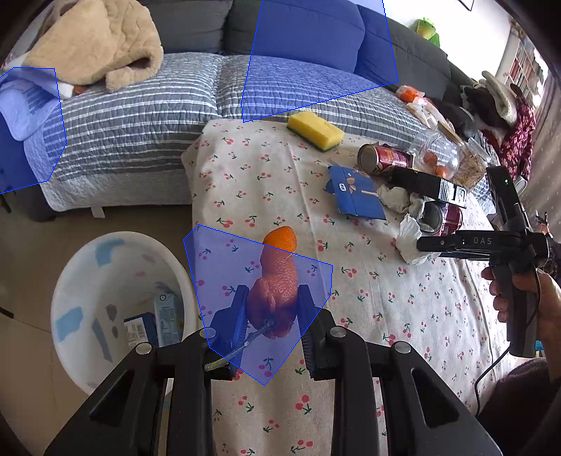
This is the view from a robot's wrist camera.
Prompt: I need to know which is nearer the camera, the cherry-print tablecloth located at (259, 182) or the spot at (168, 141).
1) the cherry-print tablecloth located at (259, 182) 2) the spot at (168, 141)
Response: 1)

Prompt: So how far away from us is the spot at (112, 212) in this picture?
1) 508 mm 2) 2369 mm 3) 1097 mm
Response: 1)

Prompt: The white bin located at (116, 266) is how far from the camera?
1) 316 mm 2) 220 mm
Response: 2)

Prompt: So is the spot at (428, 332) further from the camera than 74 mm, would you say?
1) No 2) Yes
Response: 2)

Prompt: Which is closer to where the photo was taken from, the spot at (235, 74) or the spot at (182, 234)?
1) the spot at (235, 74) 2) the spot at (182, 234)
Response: 1)

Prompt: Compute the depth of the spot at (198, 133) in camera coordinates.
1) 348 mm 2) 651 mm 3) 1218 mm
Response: 1)

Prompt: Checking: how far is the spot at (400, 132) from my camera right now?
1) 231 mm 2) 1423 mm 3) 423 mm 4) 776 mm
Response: 3)

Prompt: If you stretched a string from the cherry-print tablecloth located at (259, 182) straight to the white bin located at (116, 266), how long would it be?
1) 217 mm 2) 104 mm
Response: 1)

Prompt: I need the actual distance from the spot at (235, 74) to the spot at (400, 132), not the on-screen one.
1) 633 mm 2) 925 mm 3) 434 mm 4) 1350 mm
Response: 3)

